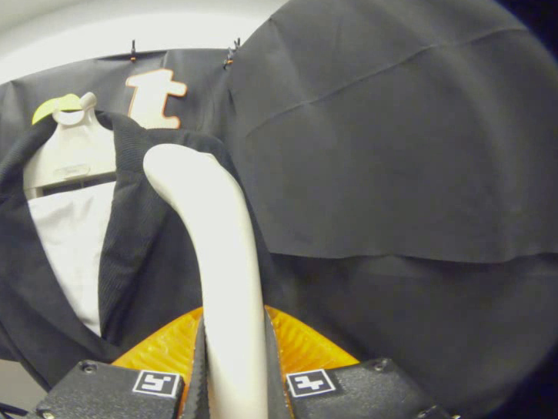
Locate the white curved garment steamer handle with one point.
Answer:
(218, 258)

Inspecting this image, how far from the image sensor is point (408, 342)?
0.406 m

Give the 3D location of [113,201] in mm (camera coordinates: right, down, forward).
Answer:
(-168, -10, 213)

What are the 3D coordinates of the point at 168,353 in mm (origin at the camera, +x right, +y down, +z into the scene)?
(-44, 71, 81)

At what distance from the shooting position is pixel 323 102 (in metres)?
0.467

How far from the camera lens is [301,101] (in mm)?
514

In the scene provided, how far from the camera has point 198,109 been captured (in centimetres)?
69.9

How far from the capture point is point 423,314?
372 mm

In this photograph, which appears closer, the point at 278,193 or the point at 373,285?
the point at 373,285

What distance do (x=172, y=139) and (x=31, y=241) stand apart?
23.3 centimetres

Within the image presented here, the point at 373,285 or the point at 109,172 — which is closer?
the point at 109,172

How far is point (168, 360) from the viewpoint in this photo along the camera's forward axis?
0.076 metres

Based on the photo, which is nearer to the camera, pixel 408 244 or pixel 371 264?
pixel 408 244

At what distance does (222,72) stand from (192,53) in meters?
0.139

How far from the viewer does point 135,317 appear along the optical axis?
0.216 m

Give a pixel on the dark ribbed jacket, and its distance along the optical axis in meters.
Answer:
(134, 235), 0.219 meters

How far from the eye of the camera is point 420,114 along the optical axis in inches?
12.45

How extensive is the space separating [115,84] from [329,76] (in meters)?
0.622

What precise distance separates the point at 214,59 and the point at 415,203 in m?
0.794
